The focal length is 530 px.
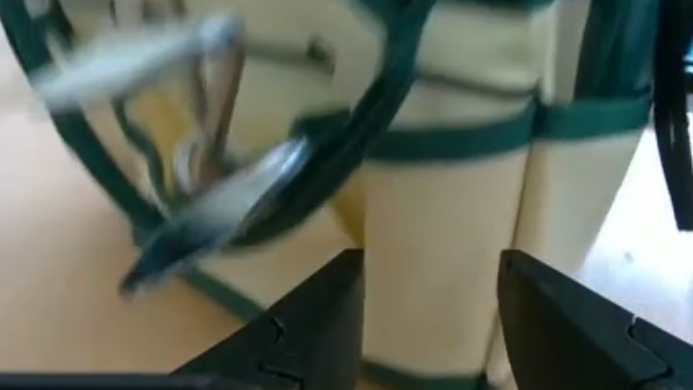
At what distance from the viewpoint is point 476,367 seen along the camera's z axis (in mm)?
162

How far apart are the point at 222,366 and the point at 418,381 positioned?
0.121m

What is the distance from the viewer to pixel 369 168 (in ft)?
0.419

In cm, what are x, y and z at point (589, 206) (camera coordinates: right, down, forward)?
(7.1, 0.3, 15.0)

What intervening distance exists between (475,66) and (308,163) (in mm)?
43

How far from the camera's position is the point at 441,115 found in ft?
0.387

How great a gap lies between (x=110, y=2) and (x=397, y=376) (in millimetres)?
143

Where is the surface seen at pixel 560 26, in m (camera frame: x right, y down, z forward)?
(0.053, -0.042, 0.127)

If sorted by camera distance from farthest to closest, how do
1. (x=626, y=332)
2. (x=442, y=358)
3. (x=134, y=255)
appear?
1. (x=134, y=255)
2. (x=442, y=358)
3. (x=626, y=332)

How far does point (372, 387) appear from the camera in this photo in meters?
0.185

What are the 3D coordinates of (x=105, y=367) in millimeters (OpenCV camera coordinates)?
(-80, 58, 182)

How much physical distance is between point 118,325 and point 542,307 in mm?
166

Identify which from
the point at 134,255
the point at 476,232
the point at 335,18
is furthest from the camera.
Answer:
the point at 134,255

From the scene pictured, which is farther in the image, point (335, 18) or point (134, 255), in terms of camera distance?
point (134, 255)

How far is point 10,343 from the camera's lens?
0.187 m

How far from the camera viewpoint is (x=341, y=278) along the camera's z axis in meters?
0.089

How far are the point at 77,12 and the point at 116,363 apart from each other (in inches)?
4.48

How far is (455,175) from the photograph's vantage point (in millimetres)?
123

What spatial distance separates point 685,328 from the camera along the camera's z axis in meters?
0.221

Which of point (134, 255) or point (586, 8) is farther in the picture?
point (134, 255)

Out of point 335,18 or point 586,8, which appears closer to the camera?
point 335,18

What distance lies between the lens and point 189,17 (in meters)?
0.133

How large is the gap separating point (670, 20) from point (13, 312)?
9.31 inches
